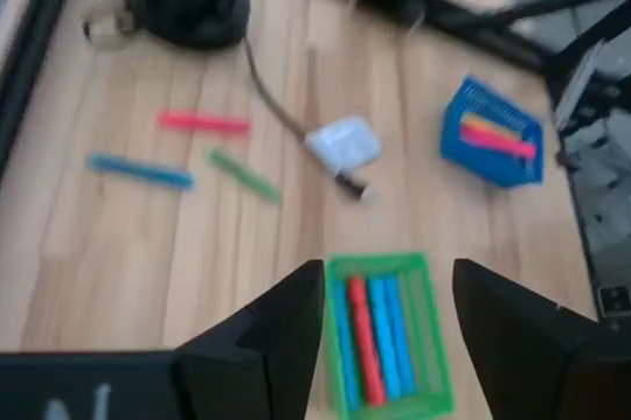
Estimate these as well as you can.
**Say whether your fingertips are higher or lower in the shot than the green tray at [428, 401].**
higher

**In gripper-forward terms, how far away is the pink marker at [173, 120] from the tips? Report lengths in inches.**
approx. 11.1 in

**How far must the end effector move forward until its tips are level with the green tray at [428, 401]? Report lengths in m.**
approx. 0.182 m

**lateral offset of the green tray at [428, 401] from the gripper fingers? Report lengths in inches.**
right: 2.3 in

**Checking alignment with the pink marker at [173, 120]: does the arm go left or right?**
left

